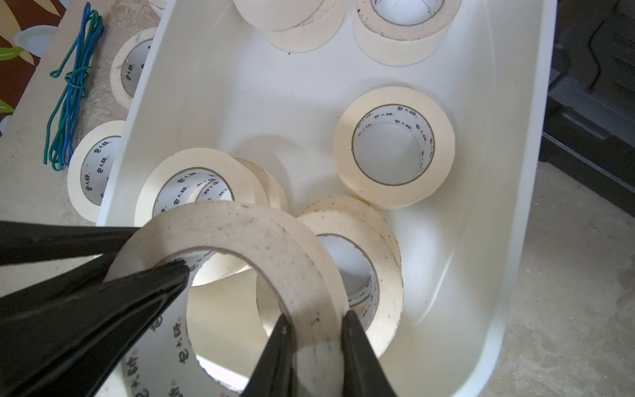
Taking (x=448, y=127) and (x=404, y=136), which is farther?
(x=404, y=136)

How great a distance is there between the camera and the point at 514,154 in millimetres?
165

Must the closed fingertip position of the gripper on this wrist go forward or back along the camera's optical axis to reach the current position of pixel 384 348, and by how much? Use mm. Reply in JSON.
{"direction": "forward", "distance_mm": 71}

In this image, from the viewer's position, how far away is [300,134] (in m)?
0.28

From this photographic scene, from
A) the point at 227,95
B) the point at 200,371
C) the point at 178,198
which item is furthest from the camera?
the point at 227,95

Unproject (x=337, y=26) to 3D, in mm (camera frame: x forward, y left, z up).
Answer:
(283, -28, 203)

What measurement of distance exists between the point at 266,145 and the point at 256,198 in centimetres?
10.2

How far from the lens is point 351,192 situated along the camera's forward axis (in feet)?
0.76

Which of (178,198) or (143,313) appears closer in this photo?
(143,313)

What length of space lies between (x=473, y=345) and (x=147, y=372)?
0.19 m

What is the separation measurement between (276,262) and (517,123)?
0.20m

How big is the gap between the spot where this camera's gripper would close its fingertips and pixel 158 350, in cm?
8.1

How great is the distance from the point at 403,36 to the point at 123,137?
0.954 feet

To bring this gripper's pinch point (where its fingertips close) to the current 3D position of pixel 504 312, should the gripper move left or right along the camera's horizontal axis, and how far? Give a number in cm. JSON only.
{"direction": "right", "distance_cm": 12.2}

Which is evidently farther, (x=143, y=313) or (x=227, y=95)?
(x=227, y=95)

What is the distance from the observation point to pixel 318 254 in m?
0.09

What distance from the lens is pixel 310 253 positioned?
0.286ft

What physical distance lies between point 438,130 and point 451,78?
9.1 cm

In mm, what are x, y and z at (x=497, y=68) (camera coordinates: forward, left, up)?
(210, -172, 114)

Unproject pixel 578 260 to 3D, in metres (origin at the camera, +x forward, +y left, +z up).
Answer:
(0.223, -0.264, -0.059)

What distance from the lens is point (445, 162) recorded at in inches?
8.41

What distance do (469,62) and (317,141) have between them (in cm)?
19.5

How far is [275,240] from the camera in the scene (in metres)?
0.09

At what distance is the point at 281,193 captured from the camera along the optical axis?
0.801 ft

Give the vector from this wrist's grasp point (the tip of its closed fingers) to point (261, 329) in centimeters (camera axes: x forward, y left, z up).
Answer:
(12.1, 5.4, -6.8)

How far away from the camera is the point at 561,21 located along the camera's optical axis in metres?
0.19

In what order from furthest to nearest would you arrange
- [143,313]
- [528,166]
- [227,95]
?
[227,95]
[528,166]
[143,313]
